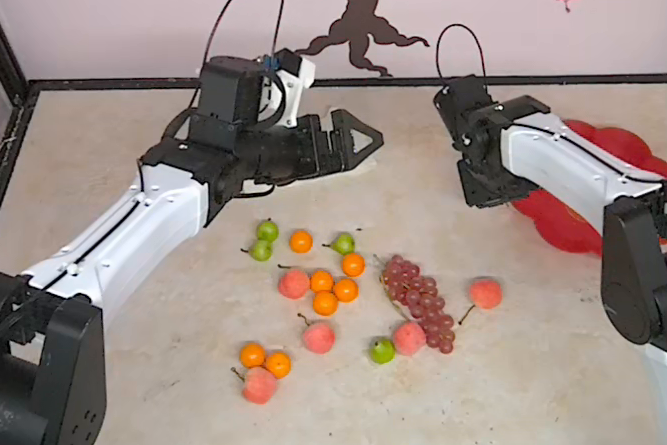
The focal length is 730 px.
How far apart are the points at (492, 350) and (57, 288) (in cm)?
61.4
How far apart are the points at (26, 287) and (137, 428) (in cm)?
45.9
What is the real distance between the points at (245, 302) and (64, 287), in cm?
50.2
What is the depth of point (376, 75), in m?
1.260
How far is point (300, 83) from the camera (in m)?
0.812
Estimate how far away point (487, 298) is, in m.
0.946
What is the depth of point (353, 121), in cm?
79.0
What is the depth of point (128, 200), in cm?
59.3
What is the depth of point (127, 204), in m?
0.588
